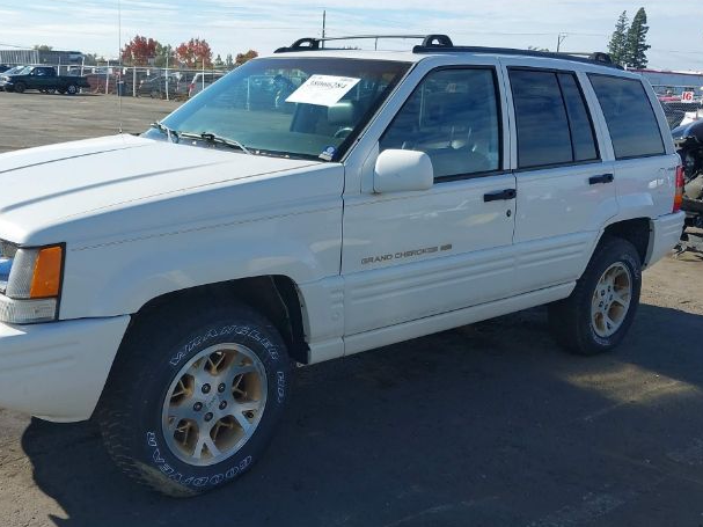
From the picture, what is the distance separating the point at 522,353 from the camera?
576 cm

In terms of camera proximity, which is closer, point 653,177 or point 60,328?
point 60,328

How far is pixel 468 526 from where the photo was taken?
350 cm

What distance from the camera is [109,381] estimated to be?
329 cm

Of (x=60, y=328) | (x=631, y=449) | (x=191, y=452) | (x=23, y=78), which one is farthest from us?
(x=23, y=78)

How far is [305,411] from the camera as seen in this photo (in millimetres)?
4553

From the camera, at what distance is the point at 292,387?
12.5ft

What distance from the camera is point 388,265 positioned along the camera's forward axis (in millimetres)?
4086

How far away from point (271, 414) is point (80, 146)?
6.23ft

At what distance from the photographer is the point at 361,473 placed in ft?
12.8

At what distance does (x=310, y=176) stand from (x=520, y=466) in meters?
1.79

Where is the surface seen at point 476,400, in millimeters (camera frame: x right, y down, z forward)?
(747, 818, 4891)

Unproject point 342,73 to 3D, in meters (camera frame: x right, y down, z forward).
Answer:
(-0.05, -1.02, 4.38)

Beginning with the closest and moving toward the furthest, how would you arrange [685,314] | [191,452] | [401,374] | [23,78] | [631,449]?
[191,452] → [631,449] → [401,374] → [685,314] → [23,78]

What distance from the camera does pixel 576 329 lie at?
5.56 metres

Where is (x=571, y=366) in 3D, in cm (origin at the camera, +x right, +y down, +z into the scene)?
(149, 70, 557)

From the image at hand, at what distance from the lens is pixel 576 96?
5.33m

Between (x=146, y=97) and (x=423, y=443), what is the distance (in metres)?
42.3

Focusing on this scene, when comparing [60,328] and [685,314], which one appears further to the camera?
[685,314]

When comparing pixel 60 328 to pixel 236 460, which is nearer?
pixel 60 328

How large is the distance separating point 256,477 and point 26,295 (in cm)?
143

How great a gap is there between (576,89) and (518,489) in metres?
2.73

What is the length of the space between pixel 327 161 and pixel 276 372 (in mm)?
1022
